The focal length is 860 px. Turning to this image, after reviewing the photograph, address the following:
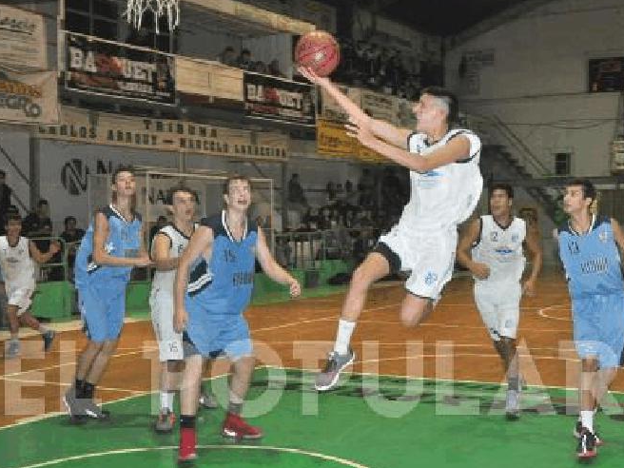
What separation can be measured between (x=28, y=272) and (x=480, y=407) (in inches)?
264

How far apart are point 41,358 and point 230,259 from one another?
5902 mm

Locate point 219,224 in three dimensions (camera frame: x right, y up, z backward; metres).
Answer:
(-0.63, 0.06, -5.88)

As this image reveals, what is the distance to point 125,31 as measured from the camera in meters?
20.0

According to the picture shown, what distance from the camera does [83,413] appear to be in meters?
7.05

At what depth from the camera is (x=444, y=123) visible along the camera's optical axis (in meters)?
5.36

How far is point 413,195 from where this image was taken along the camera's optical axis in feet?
17.9

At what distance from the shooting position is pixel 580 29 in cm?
3071

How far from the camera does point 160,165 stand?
68.1ft

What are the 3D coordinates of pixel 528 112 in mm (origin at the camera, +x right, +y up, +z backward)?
(7965, 4464, -31637)

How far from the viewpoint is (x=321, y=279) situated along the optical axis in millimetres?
22365

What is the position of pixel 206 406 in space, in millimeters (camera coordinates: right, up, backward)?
(-937, -1539, -7688)

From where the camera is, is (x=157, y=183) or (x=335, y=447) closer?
(x=335, y=447)

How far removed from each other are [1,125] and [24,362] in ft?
17.2

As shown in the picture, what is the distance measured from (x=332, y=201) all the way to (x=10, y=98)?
39.9 ft

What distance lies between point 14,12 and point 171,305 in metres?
9.11

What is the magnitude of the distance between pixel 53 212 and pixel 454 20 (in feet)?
64.2

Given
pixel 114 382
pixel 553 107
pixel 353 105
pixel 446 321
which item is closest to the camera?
pixel 353 105

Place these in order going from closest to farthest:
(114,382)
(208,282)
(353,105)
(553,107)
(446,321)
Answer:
(353,105), (208,282), (114,382), (446,321), (553,107)

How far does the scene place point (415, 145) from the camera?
5.39 m

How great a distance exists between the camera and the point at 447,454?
6052mm

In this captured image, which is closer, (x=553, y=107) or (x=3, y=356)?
(x=3, y=356)

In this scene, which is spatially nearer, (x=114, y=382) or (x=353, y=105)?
(x=353, y=105)
